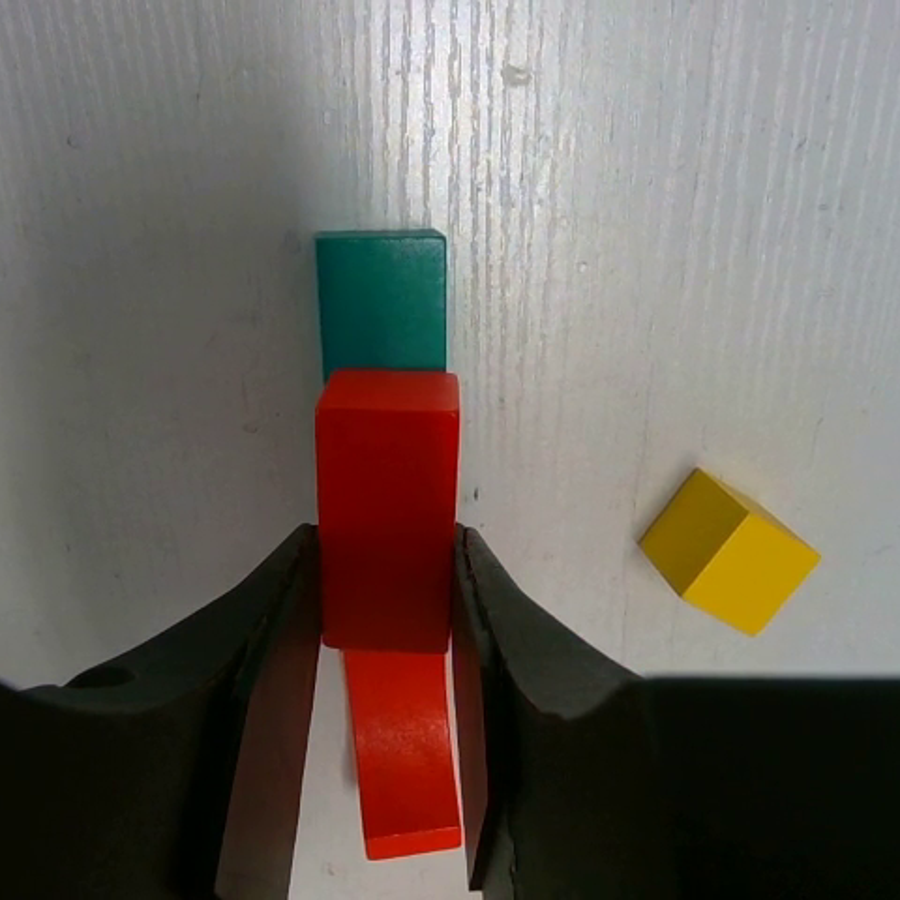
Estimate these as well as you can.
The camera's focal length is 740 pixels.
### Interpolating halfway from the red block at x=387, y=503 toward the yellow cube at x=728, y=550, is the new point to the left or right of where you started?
right

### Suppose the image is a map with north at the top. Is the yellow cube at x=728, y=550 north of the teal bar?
no

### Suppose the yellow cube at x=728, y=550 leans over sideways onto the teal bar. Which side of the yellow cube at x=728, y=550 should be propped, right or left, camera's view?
left

